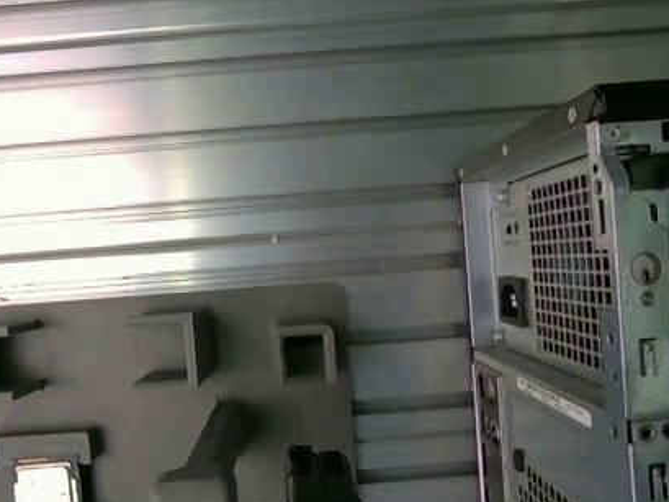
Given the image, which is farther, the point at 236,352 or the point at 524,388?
the point at 236,352

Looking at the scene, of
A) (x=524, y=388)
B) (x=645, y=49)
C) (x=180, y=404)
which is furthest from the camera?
(x=645, y=49)

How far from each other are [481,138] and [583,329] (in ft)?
0.494

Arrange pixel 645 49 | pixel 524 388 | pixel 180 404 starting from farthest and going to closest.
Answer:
pixel 645 49, pixel 180 404, pixel 524 388

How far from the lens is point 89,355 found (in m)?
0.352

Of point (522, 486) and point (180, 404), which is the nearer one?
point (522, 486)

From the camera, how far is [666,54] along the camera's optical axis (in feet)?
1.243

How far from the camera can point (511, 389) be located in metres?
0.304

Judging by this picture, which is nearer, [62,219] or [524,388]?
[524,388]

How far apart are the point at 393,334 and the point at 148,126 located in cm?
18.2

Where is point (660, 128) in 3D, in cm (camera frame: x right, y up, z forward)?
(10.0, 3.8, 20.7)

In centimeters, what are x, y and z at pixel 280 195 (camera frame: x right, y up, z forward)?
(-3.1, 3.1, 36.7)

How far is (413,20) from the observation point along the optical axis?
0.372 m

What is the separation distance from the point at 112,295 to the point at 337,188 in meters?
0.142

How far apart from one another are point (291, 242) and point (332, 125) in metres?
0.070

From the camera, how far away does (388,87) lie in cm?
37.1

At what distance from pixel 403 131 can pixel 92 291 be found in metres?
0.198

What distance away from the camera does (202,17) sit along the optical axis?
14.40 inches

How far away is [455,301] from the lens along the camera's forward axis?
37.1 cm

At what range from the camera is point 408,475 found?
367mm

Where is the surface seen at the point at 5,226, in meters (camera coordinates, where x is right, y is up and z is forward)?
(-0.188, 0.014, 0.358)

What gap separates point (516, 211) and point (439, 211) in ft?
0.188

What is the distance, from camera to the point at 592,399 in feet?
0.741
